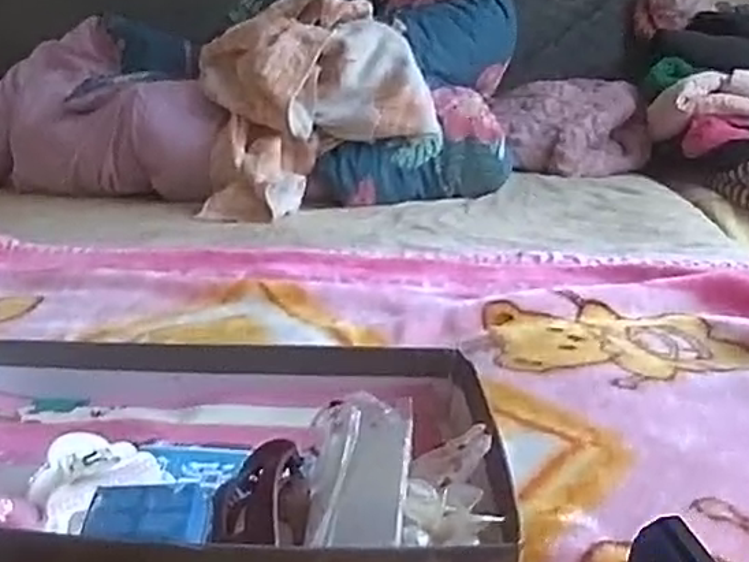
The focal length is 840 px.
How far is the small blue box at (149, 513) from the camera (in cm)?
30.2
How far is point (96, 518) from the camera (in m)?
0.288
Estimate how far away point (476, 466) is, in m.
0.329
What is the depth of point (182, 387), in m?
0.501
